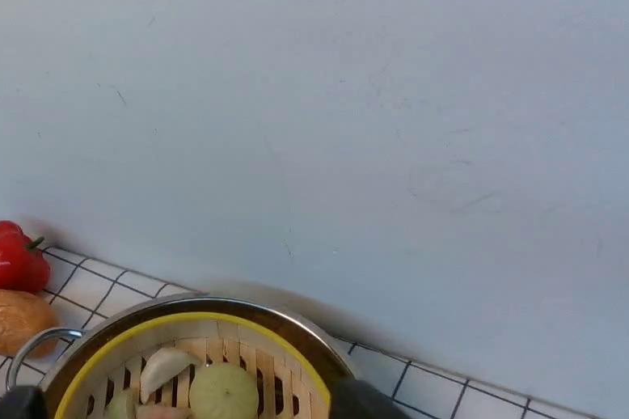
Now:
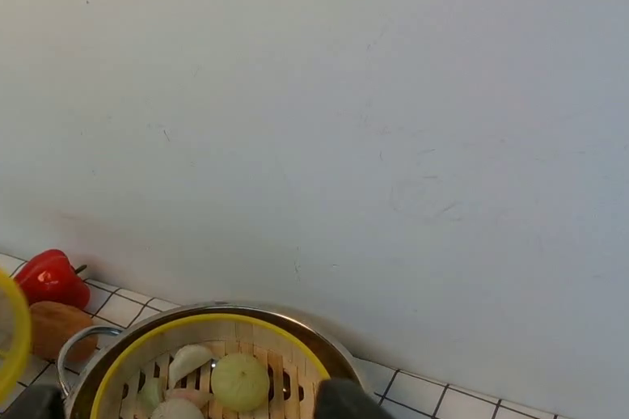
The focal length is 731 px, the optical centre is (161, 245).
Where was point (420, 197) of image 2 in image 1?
[446, 183]
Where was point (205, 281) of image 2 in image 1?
[184, 257]
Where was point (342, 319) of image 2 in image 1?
[344, 306]
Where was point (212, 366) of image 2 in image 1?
[191, 373]
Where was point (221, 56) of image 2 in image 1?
[189, 3]
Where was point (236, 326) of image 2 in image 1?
[219, 324]
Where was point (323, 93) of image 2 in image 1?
[325, 55]
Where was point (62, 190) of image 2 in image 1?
[9, 152]
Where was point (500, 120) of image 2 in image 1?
[561, 98]
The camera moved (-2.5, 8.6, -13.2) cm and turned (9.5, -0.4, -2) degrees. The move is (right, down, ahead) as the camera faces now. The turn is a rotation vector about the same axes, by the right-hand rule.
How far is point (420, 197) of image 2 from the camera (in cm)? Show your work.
Same point in image 1: (446, 183)
Lens distortion: small
Corrected for the turn = (446, 183) rotated by (-9.5, 0.4, 2) degrees = (452, 315)
Parallax in y = 315 - 197 = 118 px
Pixels from centre = 315 - 245 = 70 px
Depth = (focal length * move down - pixels from centre * move ahead) / parallax = (731 * 8.6 - 70 * (-13.2)) / 118 = (6286.6 - (-924)) / 118 = 7210.6 / 118 = 61.1 cm
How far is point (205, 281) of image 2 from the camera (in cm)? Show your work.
Same point in image 1: (184, 257)
Lens distortion: small
Corrected for the turn = (184, 257) rotated by (-9.5, 0.4, 2) degrees = (187, 381)
Parallax in y = 381 - 281 = 100 px
Pixels from centre = 381 - 245 = 136 px
Depth = (focal length * move down - pixels from centre * move ahead) / parallax = (731 * 8.6 - 136 * (-13.2)) / 100 = (6286.6 - (-1795.2)) / 100 = 8081.8 / 100 = 80.8 cm
